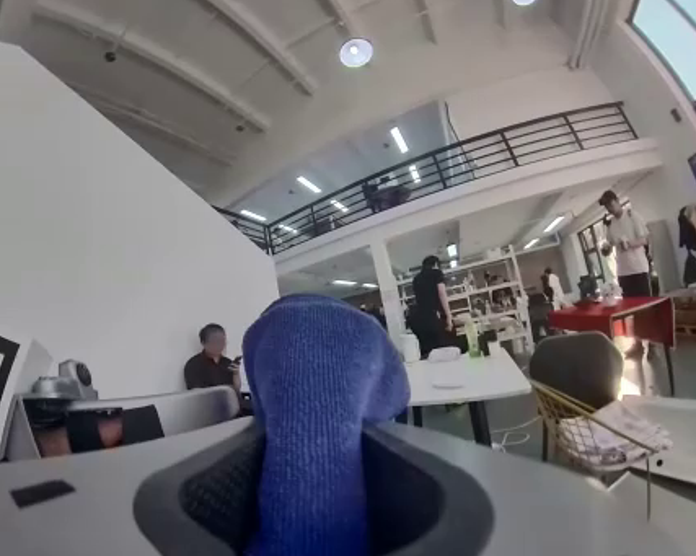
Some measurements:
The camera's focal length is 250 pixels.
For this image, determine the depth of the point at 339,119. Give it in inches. Around 195.2 inches.
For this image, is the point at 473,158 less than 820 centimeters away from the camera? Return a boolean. True
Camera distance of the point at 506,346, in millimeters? Around 3618 millimeters.
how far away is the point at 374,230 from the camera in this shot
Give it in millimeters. Around 4372 millimeters.
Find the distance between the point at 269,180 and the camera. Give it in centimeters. Around 576.0 centimeters.
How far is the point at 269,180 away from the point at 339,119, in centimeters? Around 219.8 centimeters.
